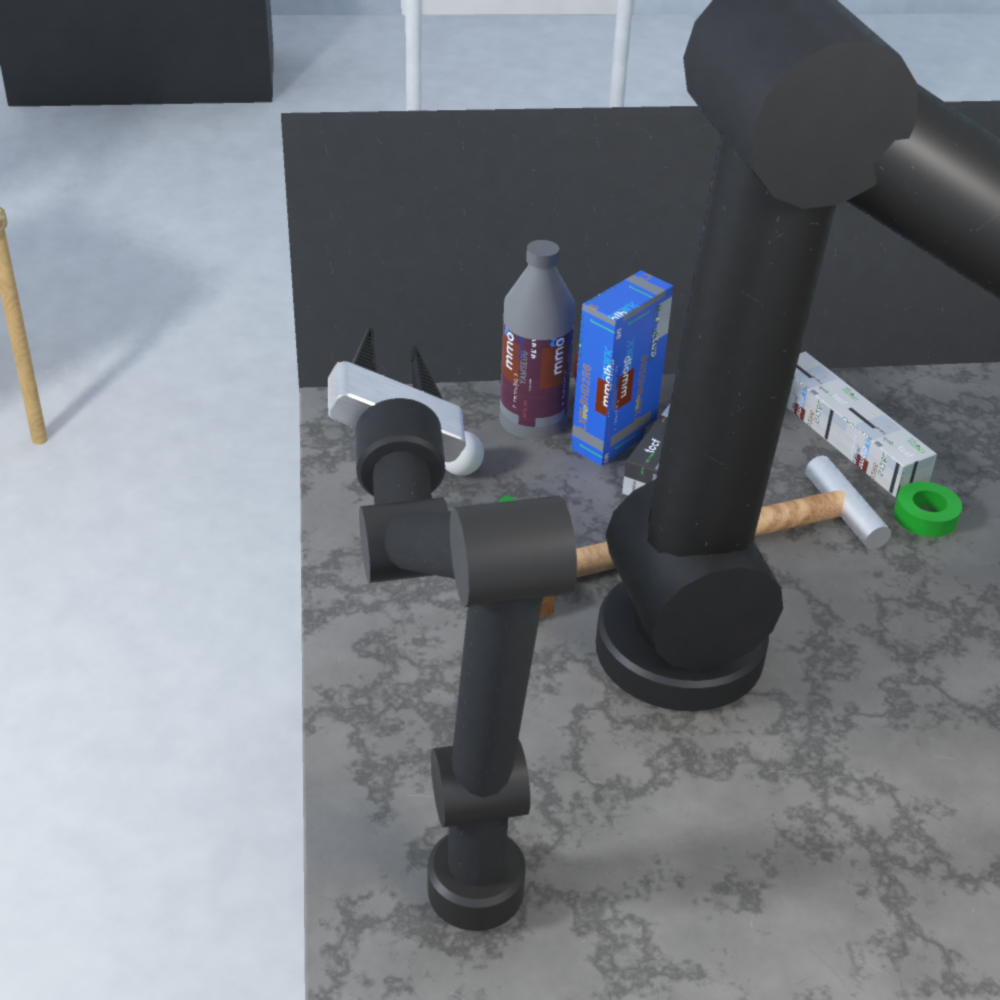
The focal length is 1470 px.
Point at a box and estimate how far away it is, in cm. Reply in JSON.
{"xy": [858, 427], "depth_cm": 142.5}
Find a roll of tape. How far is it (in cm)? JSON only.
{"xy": [924, 518], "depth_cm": 135.2}
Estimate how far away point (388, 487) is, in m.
1.007
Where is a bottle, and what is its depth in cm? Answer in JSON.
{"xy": [537, 347], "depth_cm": 138.9}
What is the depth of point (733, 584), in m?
1.112
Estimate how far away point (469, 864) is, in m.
0.991
